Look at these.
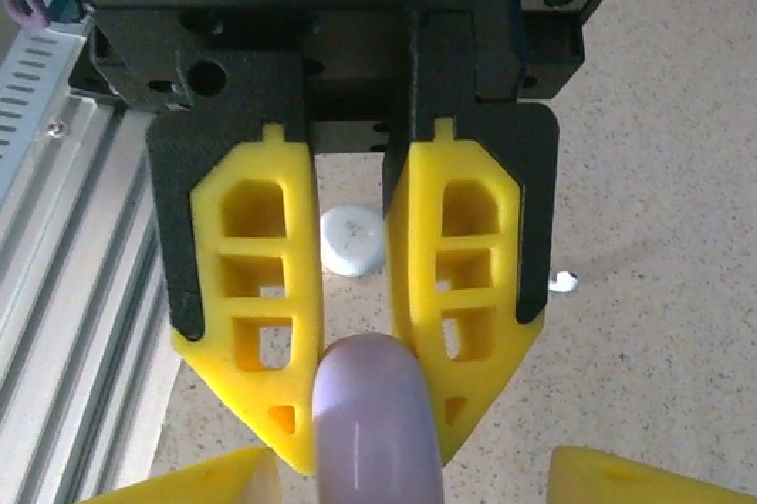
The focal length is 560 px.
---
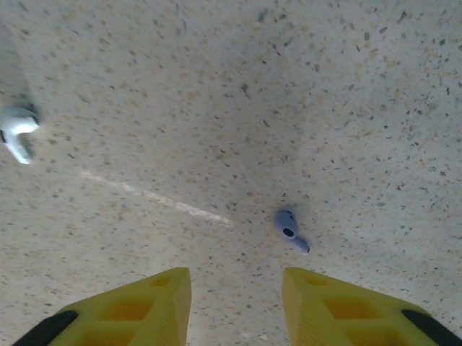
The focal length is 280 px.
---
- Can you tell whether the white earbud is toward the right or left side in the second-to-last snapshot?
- right
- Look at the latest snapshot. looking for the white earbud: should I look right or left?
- left
